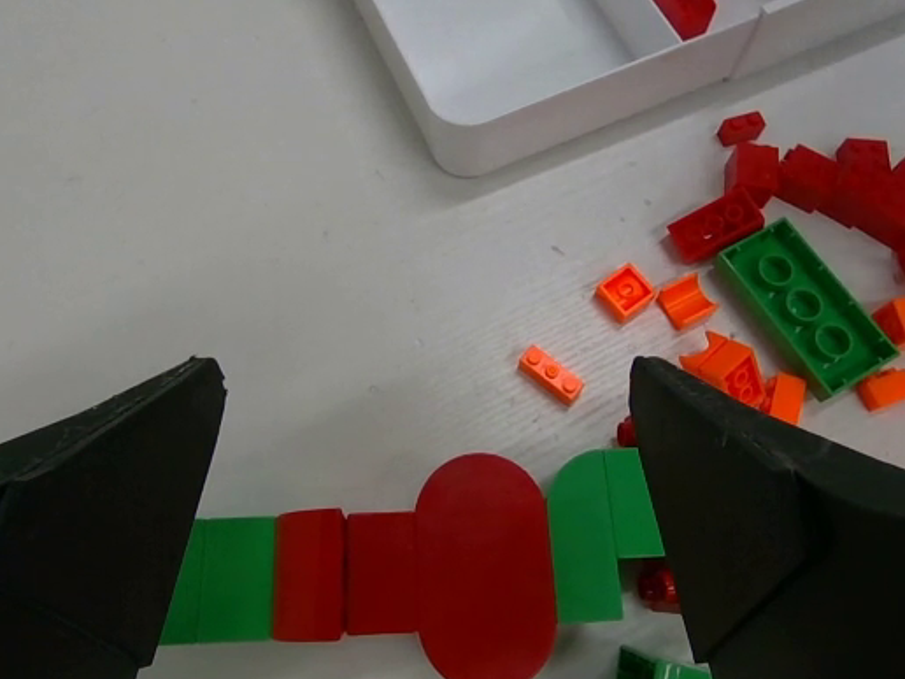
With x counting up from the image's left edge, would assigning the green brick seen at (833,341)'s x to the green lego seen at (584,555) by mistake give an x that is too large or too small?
too large
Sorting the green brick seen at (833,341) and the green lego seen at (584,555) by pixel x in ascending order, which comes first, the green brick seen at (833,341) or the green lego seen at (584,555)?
the green lego
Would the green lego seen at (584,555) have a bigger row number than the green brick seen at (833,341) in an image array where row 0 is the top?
yes
